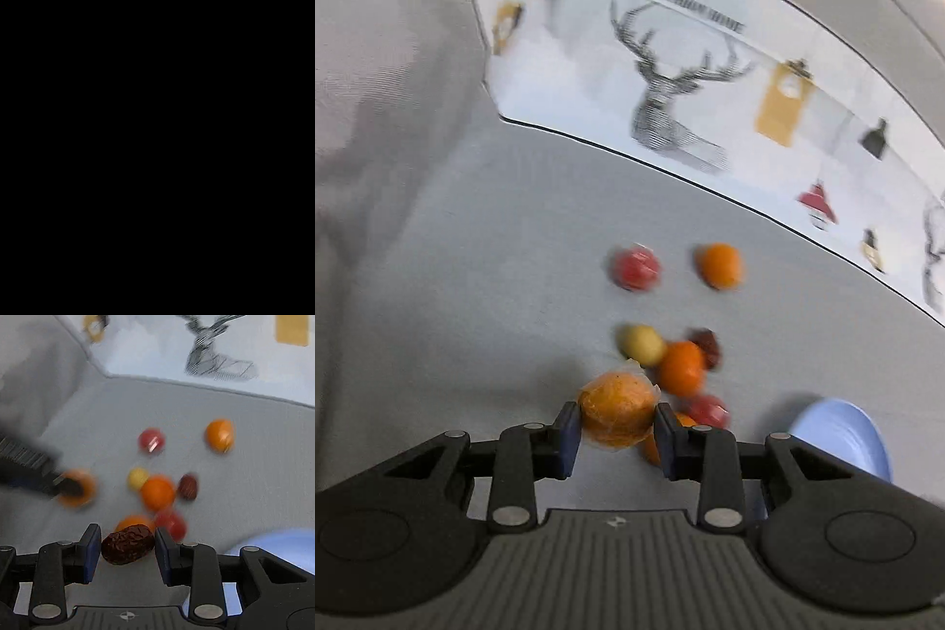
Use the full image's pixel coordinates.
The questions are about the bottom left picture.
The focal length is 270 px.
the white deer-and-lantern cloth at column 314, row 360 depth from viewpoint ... 372 millimetres.
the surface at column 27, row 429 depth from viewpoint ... 366 millimetres.
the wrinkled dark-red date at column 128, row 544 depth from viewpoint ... 142 millimetres.
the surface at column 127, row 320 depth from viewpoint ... 494 millimetres.
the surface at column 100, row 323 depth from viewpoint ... 438 millimetres.
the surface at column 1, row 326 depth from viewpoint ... 317 millimetres.
